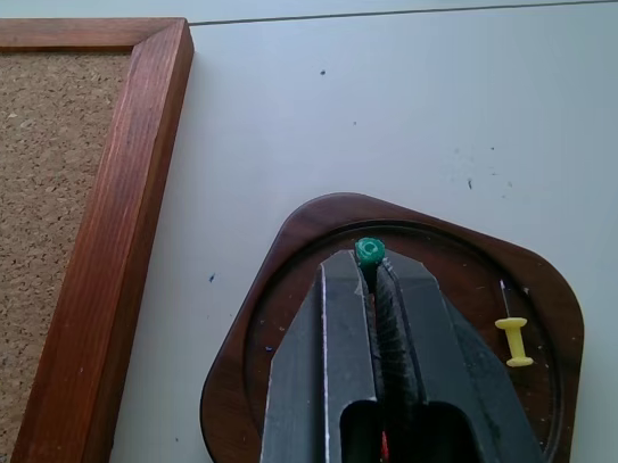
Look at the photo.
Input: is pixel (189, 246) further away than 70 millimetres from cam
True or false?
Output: true
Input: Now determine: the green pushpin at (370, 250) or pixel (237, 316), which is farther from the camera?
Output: pixel (237, 316)
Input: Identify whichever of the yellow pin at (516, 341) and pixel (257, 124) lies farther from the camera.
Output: pixel (257, 124)
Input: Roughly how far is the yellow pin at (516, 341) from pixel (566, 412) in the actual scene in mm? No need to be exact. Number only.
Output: 21
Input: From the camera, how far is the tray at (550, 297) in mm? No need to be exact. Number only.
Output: 132
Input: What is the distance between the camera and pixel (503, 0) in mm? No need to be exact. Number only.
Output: 208
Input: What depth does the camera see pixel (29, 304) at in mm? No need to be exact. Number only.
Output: 126
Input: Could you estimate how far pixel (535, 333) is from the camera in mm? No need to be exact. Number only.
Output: 130
